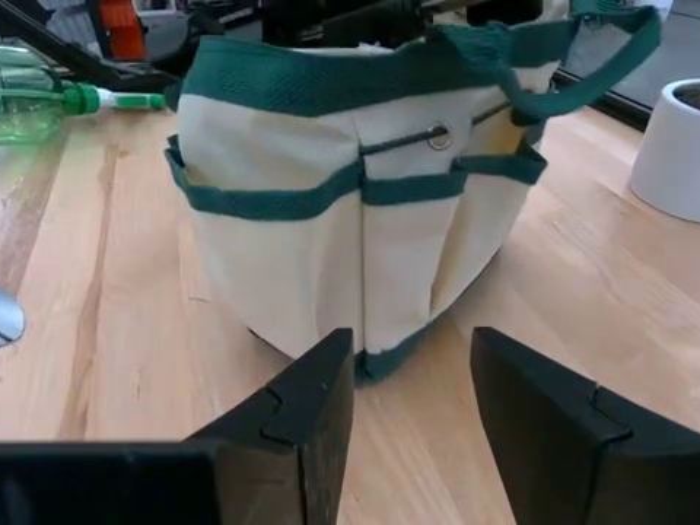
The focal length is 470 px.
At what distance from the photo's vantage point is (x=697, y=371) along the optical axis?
230 millimetres

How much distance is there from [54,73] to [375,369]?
0.427m

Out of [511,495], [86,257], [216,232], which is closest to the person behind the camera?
[511,495]

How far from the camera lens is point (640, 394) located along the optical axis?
0.723 ft

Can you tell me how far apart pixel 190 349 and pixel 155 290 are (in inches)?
2.29

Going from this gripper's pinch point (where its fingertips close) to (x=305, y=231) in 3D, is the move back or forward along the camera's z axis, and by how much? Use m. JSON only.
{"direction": "forward", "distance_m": 0.052}

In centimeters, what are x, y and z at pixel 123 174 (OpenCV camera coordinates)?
(-19.4, -7.6, 41.0)

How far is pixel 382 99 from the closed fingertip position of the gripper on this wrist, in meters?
0.076

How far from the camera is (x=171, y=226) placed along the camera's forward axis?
0.344 meters

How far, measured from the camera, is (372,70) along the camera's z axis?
0.447 ft

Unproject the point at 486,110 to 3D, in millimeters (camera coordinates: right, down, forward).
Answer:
(46, -51, 158)

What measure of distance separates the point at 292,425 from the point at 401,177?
0.108 meters

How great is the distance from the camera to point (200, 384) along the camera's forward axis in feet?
0.766

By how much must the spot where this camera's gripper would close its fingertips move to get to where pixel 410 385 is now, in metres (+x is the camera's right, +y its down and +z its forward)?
(0.015, 0.041, 0.121)

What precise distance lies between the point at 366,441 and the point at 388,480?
0.020 meters

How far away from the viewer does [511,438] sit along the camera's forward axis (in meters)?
0.083

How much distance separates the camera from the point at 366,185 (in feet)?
0.505

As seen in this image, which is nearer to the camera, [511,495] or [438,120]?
[511,495]

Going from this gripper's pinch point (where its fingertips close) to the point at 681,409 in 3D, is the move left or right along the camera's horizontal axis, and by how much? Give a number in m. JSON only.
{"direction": "right", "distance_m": 0.141}

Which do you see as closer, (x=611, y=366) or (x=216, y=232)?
(x=216, y=232)

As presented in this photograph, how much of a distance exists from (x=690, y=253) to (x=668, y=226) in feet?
0.105

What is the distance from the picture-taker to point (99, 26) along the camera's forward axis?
85.38 inches

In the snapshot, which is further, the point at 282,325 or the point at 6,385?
the point at 6,385

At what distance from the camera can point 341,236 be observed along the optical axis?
0.165 metres

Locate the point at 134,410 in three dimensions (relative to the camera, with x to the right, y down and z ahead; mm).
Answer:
(-100, 69, 222)

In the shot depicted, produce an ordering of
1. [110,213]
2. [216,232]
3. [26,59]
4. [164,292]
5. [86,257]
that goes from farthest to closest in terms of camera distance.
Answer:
1. [26,59]
2. [110,213]
3. [86,257]
4. [164,292]
5. [216,232]

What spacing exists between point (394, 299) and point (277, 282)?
4.6 centimetres
